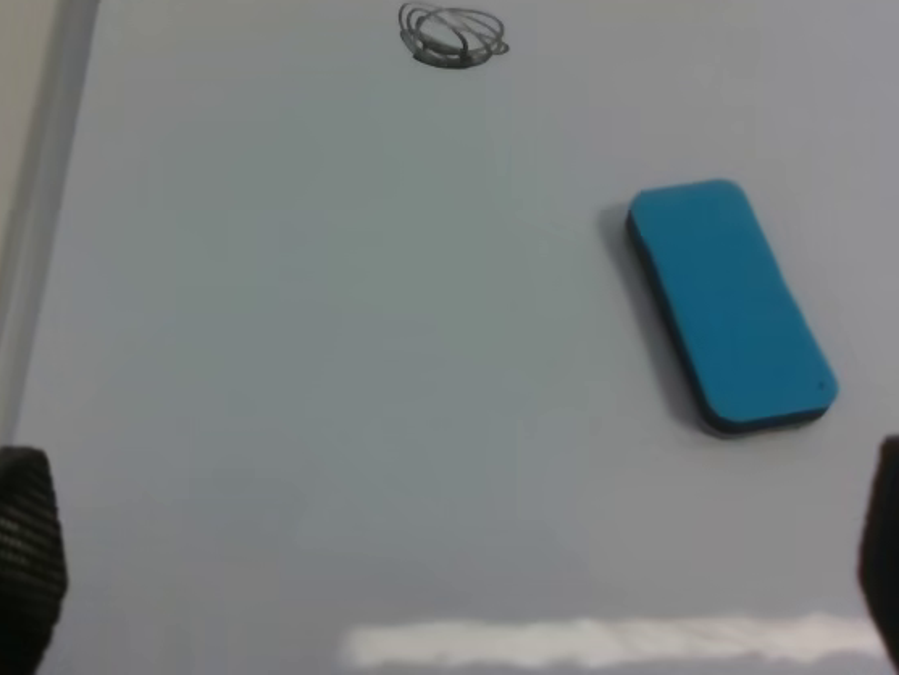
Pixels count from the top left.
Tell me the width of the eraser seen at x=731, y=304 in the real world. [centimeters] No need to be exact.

Approximately 6 cm.

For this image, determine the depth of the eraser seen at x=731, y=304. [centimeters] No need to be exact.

Estimated at 45 cm.

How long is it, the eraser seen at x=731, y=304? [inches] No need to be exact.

around 5 in

